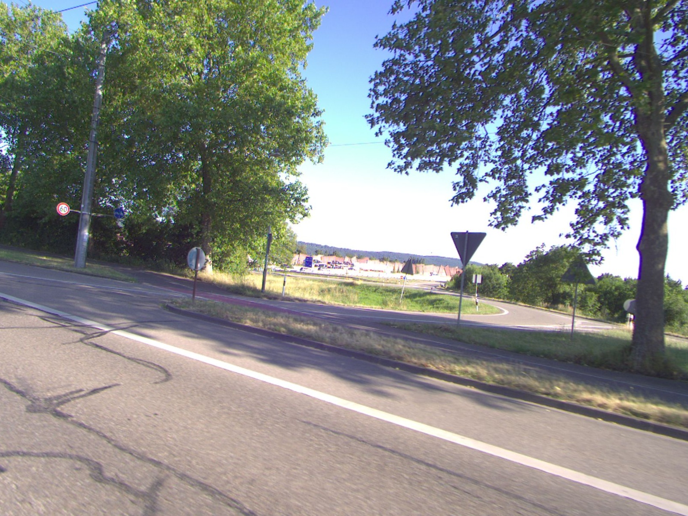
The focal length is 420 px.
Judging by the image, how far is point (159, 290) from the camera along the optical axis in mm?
16637

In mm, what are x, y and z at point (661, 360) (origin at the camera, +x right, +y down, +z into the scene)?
(6963, 2170, 9621)

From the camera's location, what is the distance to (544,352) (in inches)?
425

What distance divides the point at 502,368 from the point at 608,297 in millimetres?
53101

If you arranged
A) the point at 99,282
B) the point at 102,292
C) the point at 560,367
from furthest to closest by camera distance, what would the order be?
1. the point at 99,282
2. the point at 102,292
3. the point at 560,367

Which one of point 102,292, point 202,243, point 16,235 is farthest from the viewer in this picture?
point 16,235

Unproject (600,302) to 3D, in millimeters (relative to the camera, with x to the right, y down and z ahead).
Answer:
(30760, 5260, 52489)

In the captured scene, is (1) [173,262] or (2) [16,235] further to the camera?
(2) [16,235]

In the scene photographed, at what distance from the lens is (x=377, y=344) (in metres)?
8.29

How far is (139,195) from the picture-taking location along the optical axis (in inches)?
869

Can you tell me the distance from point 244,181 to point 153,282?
23.7 ft

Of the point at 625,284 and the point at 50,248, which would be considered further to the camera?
the point at 625,284

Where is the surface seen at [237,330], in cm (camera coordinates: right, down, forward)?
(-230, 151, 898)

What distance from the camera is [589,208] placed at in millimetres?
13002

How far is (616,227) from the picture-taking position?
12687 mm

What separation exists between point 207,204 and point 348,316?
12138 mm

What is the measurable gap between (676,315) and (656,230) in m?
34.2

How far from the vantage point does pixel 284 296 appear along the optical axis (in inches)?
836

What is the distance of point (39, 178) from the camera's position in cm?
2407

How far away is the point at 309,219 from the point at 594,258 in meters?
15.1

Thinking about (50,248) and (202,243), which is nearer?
(202,243)

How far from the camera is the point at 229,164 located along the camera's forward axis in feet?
77.9

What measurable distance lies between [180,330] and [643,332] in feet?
33.3
